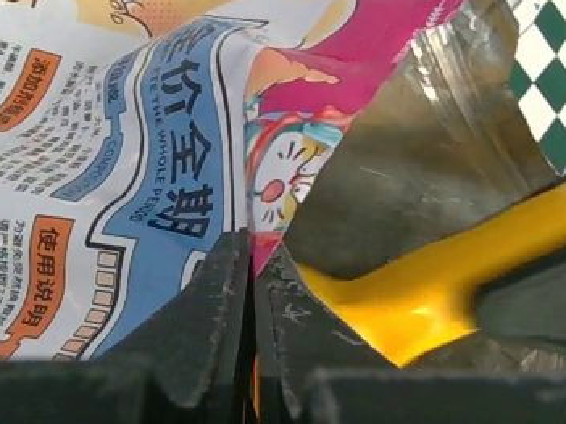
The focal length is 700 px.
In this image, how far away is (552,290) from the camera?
0.596ft

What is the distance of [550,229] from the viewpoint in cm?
19.1

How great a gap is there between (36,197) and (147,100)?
0.130 ft

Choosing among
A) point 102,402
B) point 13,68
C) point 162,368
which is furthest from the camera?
point 13,68

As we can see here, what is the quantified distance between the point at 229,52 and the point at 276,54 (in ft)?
0.041

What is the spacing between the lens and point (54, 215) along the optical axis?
0.584 ft

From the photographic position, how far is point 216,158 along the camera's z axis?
0.153 m

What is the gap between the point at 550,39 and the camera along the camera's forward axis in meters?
0.599

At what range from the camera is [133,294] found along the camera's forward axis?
153mm

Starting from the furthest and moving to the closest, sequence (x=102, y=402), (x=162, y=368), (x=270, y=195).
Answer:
(x=270, y=195)
(x=162, y=368)
(x=102, y=402)

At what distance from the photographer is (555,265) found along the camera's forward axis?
0.590 ft

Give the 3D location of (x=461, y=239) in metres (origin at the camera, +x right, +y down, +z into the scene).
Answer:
(0.051, 0.007, 0.201)

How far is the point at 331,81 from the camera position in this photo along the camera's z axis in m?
0.156

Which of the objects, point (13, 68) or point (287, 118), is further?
point (13, 68)

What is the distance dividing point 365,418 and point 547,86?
0.617 m

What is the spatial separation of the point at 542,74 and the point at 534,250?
1.476ft

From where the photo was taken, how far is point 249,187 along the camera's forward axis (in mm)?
142

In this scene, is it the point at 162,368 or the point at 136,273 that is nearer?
the point at 162,368

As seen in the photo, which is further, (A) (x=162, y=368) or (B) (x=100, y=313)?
(B) (x=100, y=313)

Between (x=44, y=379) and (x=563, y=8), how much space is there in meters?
0.660

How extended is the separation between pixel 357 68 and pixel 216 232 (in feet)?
0.167

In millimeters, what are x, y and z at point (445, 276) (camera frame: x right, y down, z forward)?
(44, 17, 193)

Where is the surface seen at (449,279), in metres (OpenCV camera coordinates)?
(0.045, 0.018, 0.193)
